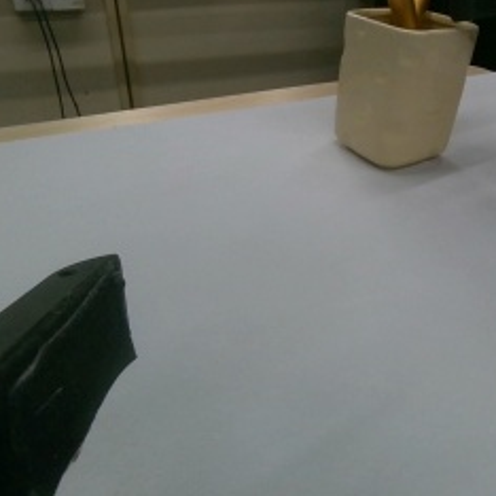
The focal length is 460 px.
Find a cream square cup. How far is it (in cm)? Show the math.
Position in the image: (401, 73)
Edge pixels: (395, 166), (411, 31)
Apparent size = sqrt((411 - 395)**2 + (166 - 31)**2) = 136 px
Physical size ~ 10.0 cm
Depth = focal length * physical size / apparent size = 460 * 10.0 / 136 = 33.8 cm
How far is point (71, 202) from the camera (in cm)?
31.2
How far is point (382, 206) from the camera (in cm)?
33.3
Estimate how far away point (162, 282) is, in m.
0.25
